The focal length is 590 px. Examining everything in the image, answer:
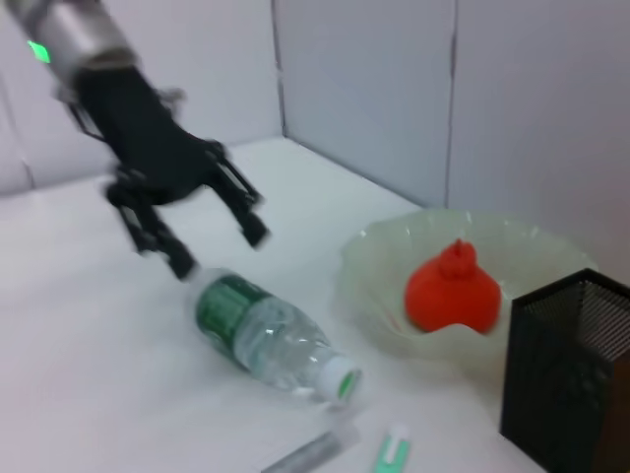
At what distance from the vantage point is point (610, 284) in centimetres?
38.3

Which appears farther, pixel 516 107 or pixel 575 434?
pixel 516 107

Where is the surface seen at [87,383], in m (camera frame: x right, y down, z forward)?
(-0.187, 0.117, 0.481)

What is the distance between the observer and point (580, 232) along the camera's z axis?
55.4 cm

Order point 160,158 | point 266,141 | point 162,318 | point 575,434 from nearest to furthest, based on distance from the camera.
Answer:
point 575,434 → point 160,158 → point 162,318 → point 266,141

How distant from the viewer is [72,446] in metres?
0.423

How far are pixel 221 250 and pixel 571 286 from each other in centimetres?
38.7

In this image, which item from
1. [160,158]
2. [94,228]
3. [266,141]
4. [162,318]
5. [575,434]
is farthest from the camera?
[266,141]

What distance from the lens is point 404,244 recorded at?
587 millimetres

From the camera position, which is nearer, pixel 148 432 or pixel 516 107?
pixel 148 432

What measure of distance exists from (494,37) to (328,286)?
28.9cm

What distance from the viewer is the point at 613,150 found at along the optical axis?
0.501m

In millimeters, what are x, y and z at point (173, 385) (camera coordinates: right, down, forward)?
(-117, 117, 474)

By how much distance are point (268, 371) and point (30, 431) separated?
0.177m

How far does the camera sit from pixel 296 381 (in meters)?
0.450

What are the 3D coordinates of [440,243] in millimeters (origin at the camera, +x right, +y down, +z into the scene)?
(118, 6, 592)

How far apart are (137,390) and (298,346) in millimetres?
135

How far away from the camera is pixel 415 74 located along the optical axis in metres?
0.691

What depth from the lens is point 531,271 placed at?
0.550 meters

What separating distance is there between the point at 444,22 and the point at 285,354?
39.3 centimetres

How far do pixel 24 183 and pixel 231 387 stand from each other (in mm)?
532

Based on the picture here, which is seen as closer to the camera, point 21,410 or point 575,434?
point 575,434

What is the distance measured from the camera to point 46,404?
0.462m
